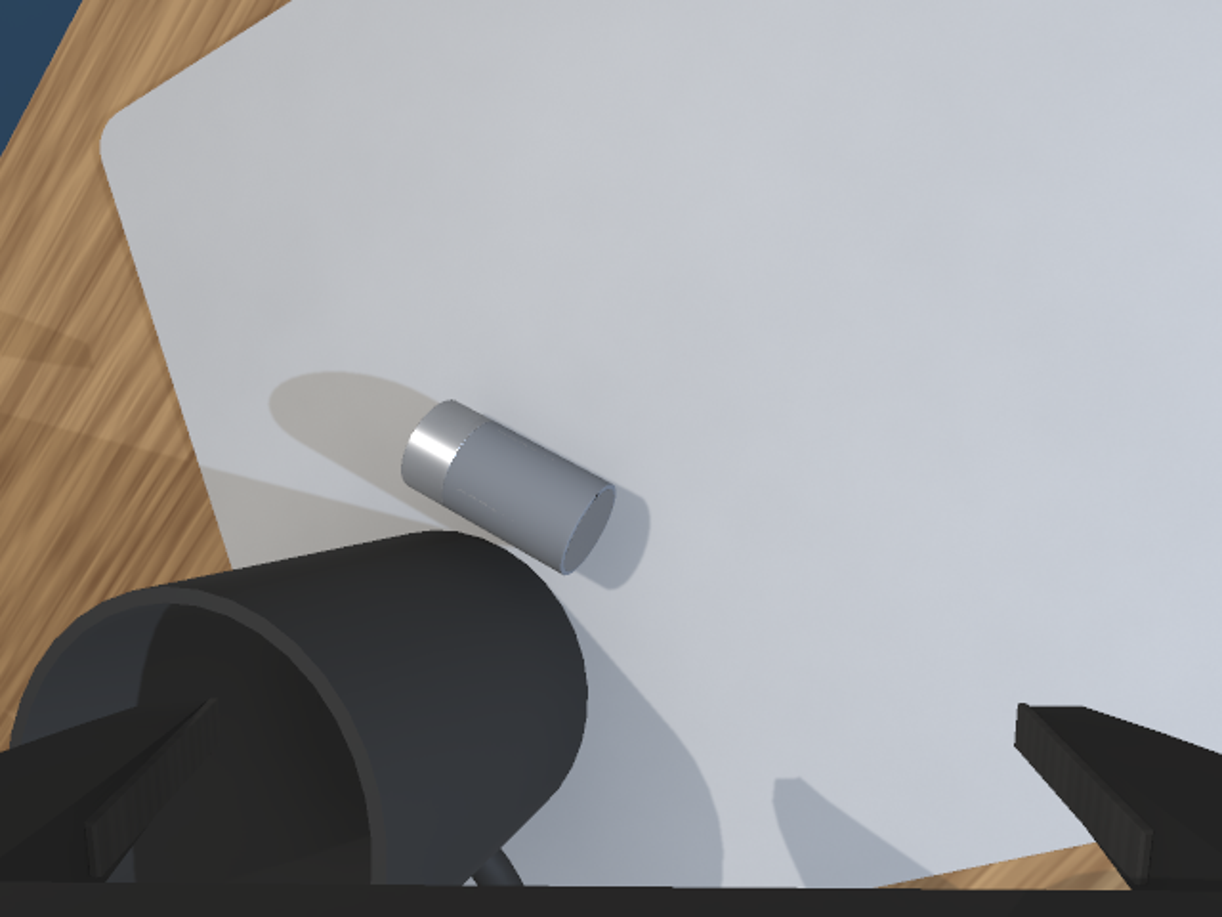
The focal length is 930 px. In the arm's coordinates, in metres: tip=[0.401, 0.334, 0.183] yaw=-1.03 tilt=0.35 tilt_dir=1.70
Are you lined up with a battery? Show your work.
Battery: at (508, 486)
Where the gripper would land: (772, 573)
Error right in the picture ≈ -0.061 m
Error up in the picture ≈ 0.021 m
Picture right, in the arm's axes = (cos(yaw), sin(yaw)) = (cos(-1.03), sin(-1.03)) = (0.515, -0.857)
Picture up, in the arm's axes = (-sin(yaw), cos(yaw)) = (0.857, 0.515)
Move = error right × picture right + error up × picture up = -0.061 × (0.515, -0.857) + 0.021 × (0.857, 0.515) = (-0.013, 0.063) m
Target = tip + move = (0.401, 0.334) + (-0.013, 0.063) = (0.388, 0.397) m
Length of the move = √((-0.013)² + 0.063²) = 0.064 m
Lined up (within 0.02 m)? 0.064 ≥ 0.02, so no
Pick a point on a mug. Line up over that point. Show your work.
Mug: at (405, 688)
Where the gripper would land: (772, 573)
Error right in the picture ≈ -0.056 m
Error up in the picture ≈ -0.013 m
Picture right, in the arm's axes = (cos(yaw), sin(yaw)) = (cos(-1.03), sin(-1.03)) = (0.515, -0.857)
Picture up, in the arm's axes = (-sin(yaw), cos(yaw)) = (0.857, 0.515)
Move = error right × picture right + error up × picture up = -0.056 × (0.515, -0.857) + (-0.013) × (0.857, 0.515) = (-0.040, 0.041) m
Target = tip + move = (0.401, 0.334) + (-0.040, 0.041) = (0.361, 0.375) m
Length of the move = √((-0.040)² + 0.041²) = 0.057 m
Lined up before moving (within 0.02 m)? 0.057 ≥ 0.02, so no
